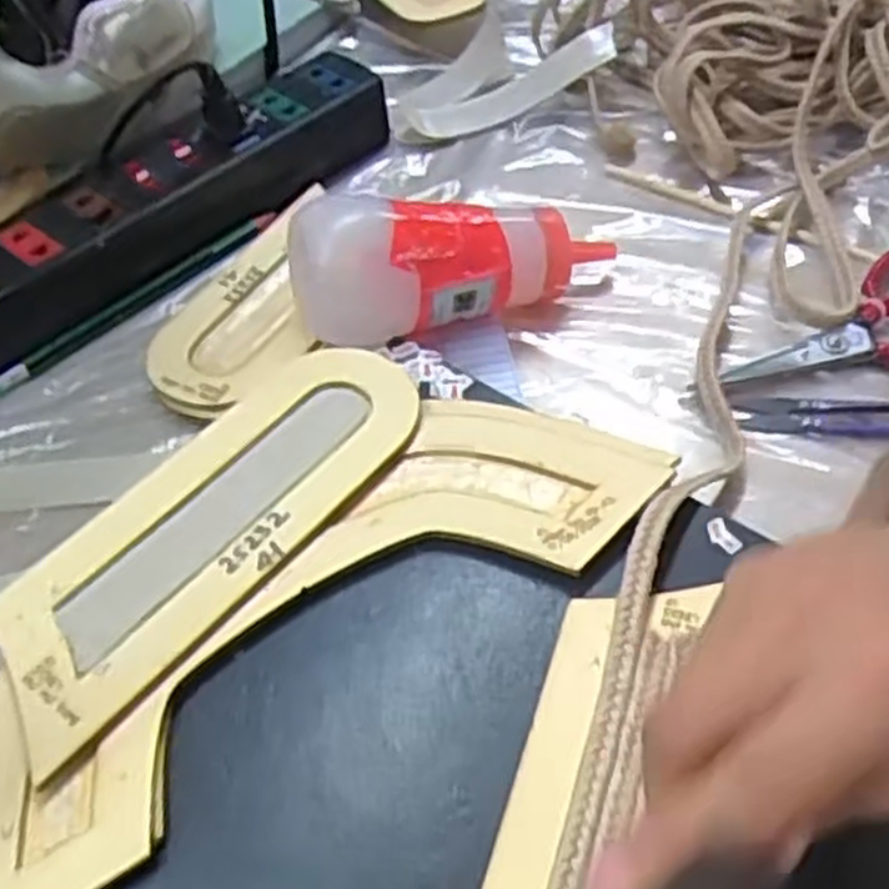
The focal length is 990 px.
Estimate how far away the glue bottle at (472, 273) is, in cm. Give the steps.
Endpoints: (287, 257), (615, 257)
True size ≈ 15.4 cm
Size in pixels = 615 - 287 = 328 px
Distance from the camera = focal length · true size / size in pixels = 990 · 15.4 / 328 = 46.5 cm
